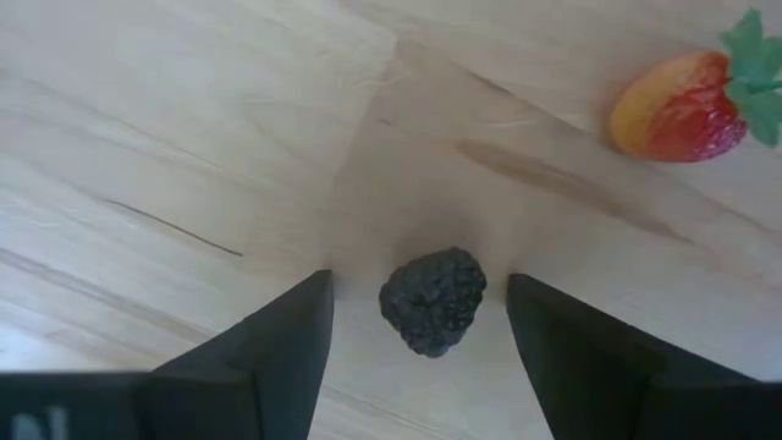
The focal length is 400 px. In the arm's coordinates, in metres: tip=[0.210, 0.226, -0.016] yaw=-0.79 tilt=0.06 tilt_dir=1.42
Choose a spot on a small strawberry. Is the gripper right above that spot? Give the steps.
Small strawberry: pixel (704, 98)
Spot straight below the gripper: (427, 284)
Gap right in the image ≈ 0.051 m
Gap up in the image ≈ 0.050 m
Image right, in the arm's axes = (cos(yaw), sin(yaw)) = (cos(-0.79), sin(-0.79)) = (0.704, -0.710)
Image up, in the arm's axes = (-sin(yaw), cos(yaw)) = (0.710, 0.704)
Move = gap right × image right + gap up × image up = 0.051 × (0.704, -0.710) + 0.050 × (0.710, 0.704) = (0.071, -0.001) m
New position = tip + move = (0.210, 0.226) + (0.071, -0.001) = (0.281, 0.225) m
Length of the move = √(0.071² + (-0.001)²) = 0.071 m
Lined up (within 0.02 m)? 0.071 ≥ 0.02, so no
